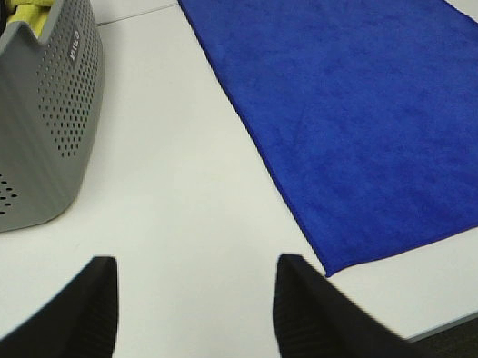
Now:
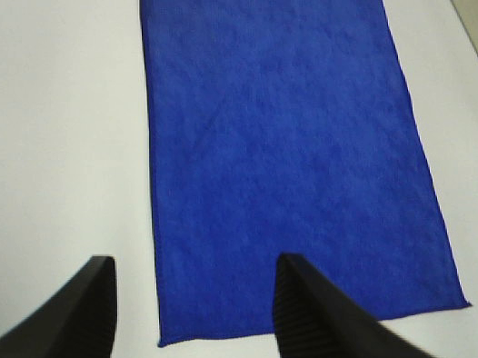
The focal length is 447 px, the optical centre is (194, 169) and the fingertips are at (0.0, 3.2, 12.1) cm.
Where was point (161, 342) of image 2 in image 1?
[327, 273]
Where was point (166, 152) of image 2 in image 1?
[274, 154]
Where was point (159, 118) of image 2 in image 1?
[260, 136]
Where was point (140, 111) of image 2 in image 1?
[245, 139]
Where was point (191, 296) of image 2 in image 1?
[337, 236]
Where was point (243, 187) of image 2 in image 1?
[348, 152]
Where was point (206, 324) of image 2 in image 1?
[360, 252]
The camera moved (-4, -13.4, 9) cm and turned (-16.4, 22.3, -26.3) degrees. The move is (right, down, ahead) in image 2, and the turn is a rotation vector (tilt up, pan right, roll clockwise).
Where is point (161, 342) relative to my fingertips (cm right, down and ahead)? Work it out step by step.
Match in image 1: (327, 273)
Lens distortion: small
With the camera's turn undone = (327, 273) rotated by (16.4, -22.3, 26.3) degrees = (125, 152)
Disparity in y = 152 - 342 = -190 px
Pixels from centre = 152 - 169 = -17 px
Depth = (focal length * move down - pixels from centre * move ahead) / disparity = (447 * (-13.4) - (-17) * 9) / (-190) = (-5989.8 - (-153)) / (-190) = -5836.8 / (-190) = 30.7 cm
Right of the camera = (x - centre x) * depth / focal length = (161 - 194) * 30.7 / 447 = -2.3 cm
Down from the camera = (y - centre y) * depth / focal length = (342 - 169) * 30.7 / 447 = 11.9 cm
Offset = (right, down, depth) - fingertips = (-2.3, 11.9, 30.7) - (0.0, 3.2, 12.1) = (-2.3, 8.7, 18.6) cm
Would the fingertips close on that exact spot? no
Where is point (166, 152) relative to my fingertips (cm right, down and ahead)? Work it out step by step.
Match in image 1: (274, 154)
Lens distortion: small
With the camera's turn undone = (274, 154) rotated by (16.4, -22.3, 26.3) degrees = (131, 22)
Disparity in y = 22 - 152 = -130 px
Pixels from centre = 22 - 169 = -147 px
Depth = (focal length * move down - pixels from centre * move ahead) / disparity = (447 * (-13.4) - (-147) * 9) / (-130) = (-5989.8 - (-1323)) / (-130) = -4666.8 / (-130) = 35.9 cm
Right of the camera = (x - centre x) * depth / focal length = (166 - 194) * 35.9 / 447 = -2.2 cm
Down from the camera = (y - centre y) * depth / focal length = (152 - 169) * 35.9 / 447 = -1.4 cm
Offset = (right, down, depth) - fingertips = (-2.2, -1.4, 35.9) - (0.0, 3.2, 12.1) = (-2.2, -4.6, 23.8) cm
Would the fingertips close on that exact spot? no
